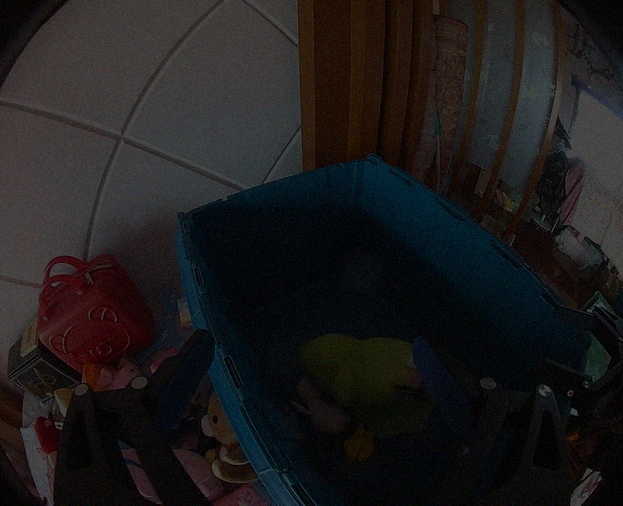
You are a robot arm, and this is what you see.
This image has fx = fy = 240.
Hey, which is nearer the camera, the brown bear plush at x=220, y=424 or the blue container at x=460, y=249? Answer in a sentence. The brown bear plush is closer.
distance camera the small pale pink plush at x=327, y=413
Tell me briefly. 351mm, roughly.
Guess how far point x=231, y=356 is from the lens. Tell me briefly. Looks like 186mm.
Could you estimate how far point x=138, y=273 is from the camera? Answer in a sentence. It's about 540mm away.
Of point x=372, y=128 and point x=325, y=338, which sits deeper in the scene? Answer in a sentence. My answer is point x=372, y=128.
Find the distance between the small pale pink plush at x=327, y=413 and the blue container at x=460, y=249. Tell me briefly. Just about 357mm.
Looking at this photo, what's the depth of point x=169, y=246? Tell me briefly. Depth: 571mm.
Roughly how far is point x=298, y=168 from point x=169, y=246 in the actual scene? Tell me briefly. Approximately 451mm.
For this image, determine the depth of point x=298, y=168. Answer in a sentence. It's roughly 711mm from the lens.
